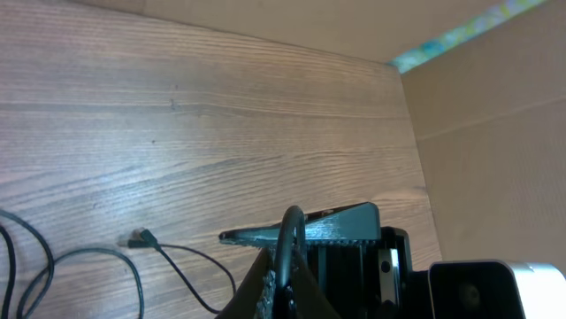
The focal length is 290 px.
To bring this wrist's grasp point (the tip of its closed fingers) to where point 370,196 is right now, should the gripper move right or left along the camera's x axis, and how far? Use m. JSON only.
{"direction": "right", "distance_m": 0.217}

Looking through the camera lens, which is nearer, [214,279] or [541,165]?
[214,279]

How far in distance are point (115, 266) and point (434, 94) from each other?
0.865m

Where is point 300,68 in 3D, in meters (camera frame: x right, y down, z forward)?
(0.038, -0.210, 0.665)

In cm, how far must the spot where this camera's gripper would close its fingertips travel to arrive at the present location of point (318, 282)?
9.6

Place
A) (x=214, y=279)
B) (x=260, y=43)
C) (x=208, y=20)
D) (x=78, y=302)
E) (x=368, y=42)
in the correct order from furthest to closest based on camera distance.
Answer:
(x=368, y=42) > (x=260, y=43) > (x=208, y=20) > (x=214, y=279) > (x=78, y=302)

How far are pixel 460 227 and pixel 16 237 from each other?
0.932 meters

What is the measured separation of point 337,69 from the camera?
0.740 metres

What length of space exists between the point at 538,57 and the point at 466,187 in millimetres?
341

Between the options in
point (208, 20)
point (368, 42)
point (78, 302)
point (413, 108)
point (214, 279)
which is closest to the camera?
point (78, 302)

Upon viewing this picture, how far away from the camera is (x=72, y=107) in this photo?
0.402 metres

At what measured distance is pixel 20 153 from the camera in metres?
0.361

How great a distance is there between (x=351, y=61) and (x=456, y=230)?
555mm

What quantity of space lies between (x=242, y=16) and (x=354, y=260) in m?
0.497

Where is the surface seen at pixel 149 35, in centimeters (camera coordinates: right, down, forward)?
(-22.8, -21.1, 48.3)

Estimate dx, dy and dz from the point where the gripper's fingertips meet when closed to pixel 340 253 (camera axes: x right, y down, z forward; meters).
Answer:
(0.038, 0.027, 0.089)

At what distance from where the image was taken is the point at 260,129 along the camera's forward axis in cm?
57.1

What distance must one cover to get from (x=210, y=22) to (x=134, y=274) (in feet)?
1.453

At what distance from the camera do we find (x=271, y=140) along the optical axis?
1.902ft

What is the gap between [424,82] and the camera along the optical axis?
2.791 feet

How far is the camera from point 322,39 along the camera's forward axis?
2.187 feet

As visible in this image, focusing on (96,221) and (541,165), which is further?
(541,165)

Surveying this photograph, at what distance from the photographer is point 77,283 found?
0.366m

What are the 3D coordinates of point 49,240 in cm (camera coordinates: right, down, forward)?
(-29.6, 10.2, 36.0)

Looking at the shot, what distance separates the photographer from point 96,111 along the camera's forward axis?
1.370 feet

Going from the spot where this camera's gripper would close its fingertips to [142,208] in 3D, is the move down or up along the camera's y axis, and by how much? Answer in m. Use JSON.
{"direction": "down", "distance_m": 0.039}
